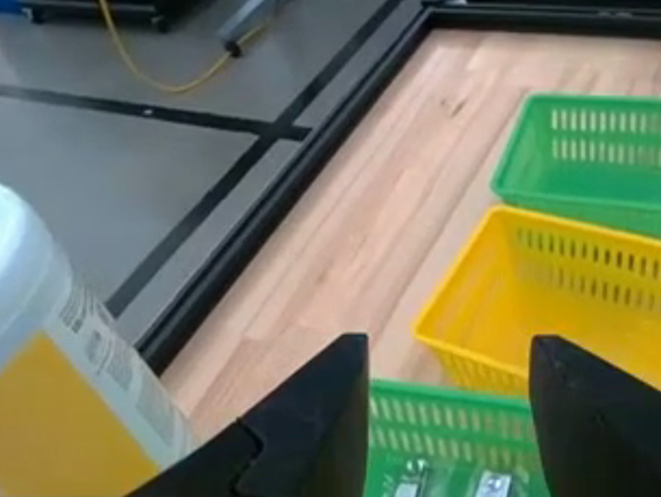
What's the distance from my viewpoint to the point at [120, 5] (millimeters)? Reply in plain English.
Seen from the camera, the point at [120, 5] lies at a depth of 3038 millimeters.

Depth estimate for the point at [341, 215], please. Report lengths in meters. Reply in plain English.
In this image, the depth of the point at [341, 215] is roughly 0.558 meters.

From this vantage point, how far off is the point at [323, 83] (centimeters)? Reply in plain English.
In this image, the depth of the point at [323, 83] is roughly 240.6 centimeters.

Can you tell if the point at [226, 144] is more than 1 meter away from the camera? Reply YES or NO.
YES

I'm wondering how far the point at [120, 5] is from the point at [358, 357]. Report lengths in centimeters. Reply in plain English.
The distance of the point at [358, 357] from the point at [120, 5] is about 324.1 centimeters.

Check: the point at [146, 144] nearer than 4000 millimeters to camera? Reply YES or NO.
YES

